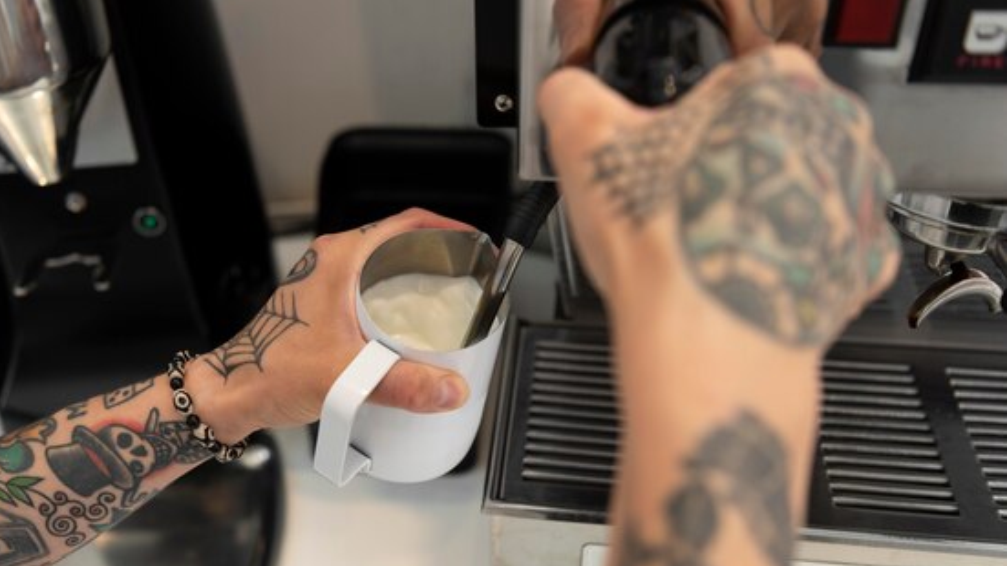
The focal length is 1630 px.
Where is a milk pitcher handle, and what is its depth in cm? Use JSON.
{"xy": [344, 413], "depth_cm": 78.9}
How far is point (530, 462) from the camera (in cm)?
91.3
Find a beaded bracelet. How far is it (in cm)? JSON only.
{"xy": [192, 417], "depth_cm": 93.7}
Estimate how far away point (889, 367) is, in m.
0.959
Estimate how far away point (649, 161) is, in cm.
65.9
